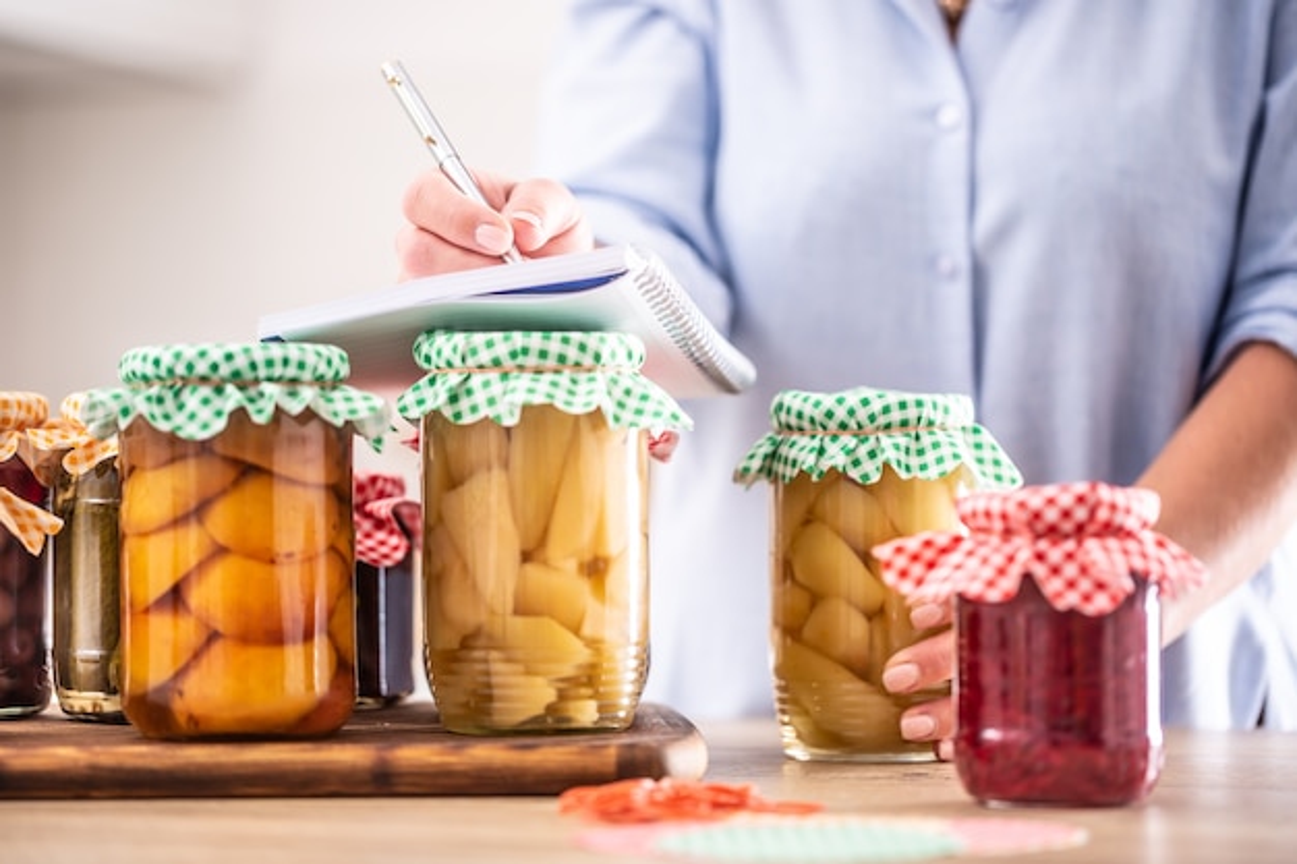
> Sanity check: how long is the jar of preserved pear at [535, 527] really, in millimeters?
Around 154 mm.
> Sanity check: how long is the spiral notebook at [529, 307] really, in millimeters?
Around 193 mm.
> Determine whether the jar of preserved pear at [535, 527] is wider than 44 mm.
Yes.
